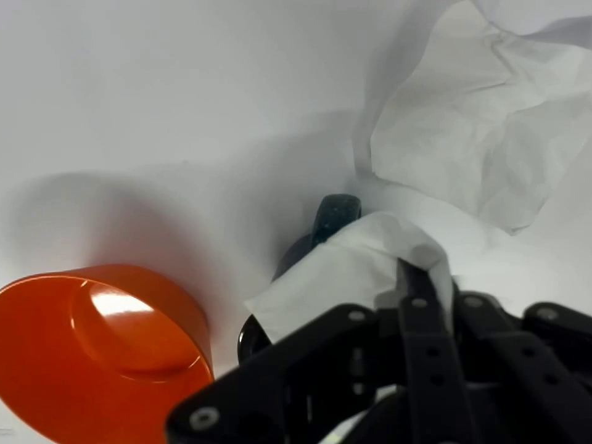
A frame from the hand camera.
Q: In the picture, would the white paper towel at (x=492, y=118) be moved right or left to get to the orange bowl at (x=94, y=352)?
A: left
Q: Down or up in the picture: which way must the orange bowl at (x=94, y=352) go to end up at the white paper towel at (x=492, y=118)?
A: up
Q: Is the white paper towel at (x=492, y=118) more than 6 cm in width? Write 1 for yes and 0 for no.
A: 1
